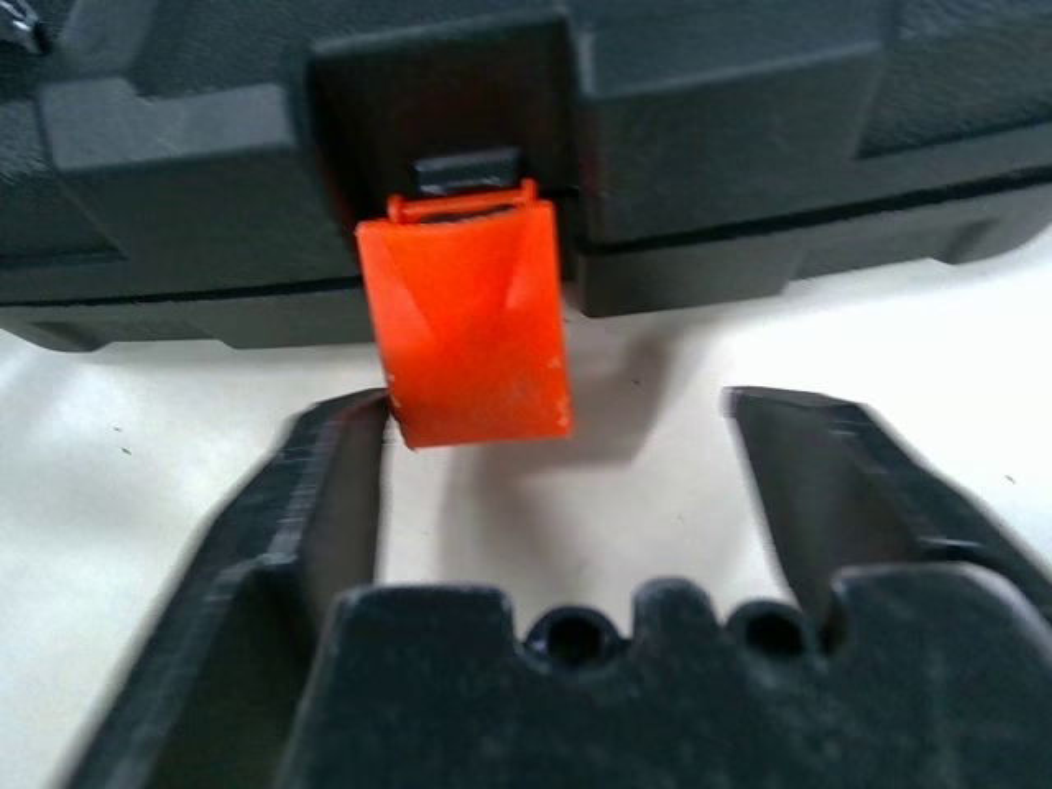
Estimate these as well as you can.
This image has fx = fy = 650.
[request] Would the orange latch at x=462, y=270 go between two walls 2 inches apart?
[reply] yes
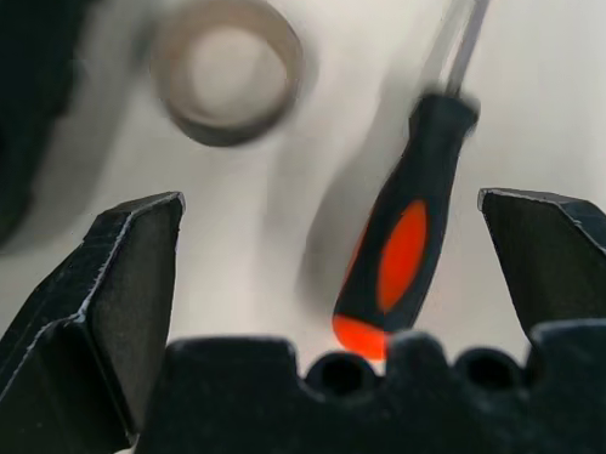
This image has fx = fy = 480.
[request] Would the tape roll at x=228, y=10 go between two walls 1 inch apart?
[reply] no
